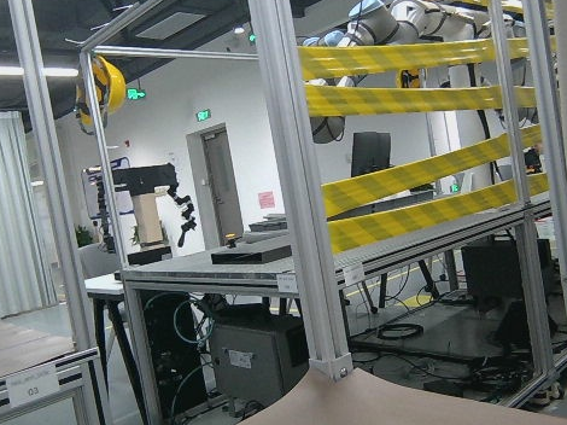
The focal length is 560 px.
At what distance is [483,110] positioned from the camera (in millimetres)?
2273

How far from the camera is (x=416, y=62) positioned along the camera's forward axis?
189.7cm

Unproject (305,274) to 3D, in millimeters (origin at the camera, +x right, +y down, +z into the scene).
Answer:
(23, 64, 575)

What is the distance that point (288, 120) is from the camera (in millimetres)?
571

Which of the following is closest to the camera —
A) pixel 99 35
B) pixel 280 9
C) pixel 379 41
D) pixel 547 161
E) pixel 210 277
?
pixel 280 9

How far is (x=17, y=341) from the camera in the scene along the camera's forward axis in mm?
1238

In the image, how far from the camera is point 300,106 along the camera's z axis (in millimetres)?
582

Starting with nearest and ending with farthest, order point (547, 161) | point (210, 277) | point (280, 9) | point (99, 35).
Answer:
point (280, 9) → point (547, 161) → point (210, 277) → point (99, 35)

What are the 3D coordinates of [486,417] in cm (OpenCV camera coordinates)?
(17.0, 17.1, 46.0)

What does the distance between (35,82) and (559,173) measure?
0.936 m

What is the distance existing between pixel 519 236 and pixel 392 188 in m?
0.741

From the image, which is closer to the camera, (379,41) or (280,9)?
(280,9)

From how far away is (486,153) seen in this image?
2142 millimetres

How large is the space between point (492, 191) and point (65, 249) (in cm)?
166.2

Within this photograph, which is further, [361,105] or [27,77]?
[361,105]

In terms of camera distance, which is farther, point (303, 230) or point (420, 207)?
point (420, 207)

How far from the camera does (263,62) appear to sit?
561 millimetres

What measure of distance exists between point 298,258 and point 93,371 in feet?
2.089

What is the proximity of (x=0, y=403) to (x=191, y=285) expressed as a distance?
96.0cm

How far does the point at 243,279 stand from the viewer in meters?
1.676

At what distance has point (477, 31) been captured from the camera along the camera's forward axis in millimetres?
2324

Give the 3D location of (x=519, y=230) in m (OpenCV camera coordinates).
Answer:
(0.928, 0.069, 2.164)

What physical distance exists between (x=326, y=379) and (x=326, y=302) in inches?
3.12
